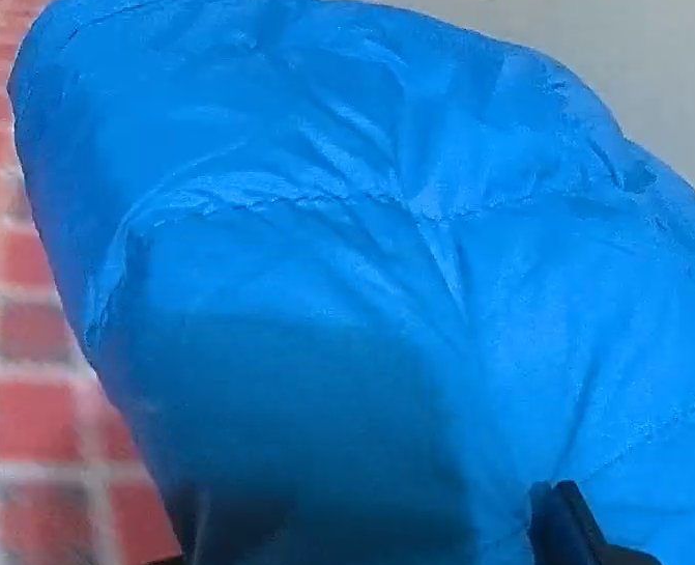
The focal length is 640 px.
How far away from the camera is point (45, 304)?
0.932 ft

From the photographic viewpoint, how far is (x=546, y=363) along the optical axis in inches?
4.46

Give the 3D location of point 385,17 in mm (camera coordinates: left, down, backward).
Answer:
(-10, -79, -177)

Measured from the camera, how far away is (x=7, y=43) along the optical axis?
0.46m

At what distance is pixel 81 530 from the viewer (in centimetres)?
21.0

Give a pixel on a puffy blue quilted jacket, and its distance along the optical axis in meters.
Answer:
(396,245), 0.119 meters

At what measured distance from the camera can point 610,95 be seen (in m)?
1.48

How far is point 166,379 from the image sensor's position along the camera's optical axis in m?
0.10

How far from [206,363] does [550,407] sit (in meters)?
0.06

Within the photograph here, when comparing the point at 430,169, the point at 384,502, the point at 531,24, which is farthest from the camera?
the point at 531,24

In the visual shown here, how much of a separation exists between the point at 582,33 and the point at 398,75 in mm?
1394

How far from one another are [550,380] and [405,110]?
0.07 meters

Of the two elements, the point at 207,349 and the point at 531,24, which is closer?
the point at 207,349

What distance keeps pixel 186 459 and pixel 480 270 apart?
6.5 centimetres

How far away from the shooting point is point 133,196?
117mm

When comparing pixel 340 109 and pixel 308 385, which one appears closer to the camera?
pixel 308 385

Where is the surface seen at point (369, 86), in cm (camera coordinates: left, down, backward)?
(-0.5, -4.8, -15.1)

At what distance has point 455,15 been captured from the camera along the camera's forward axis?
121.7 centimetres
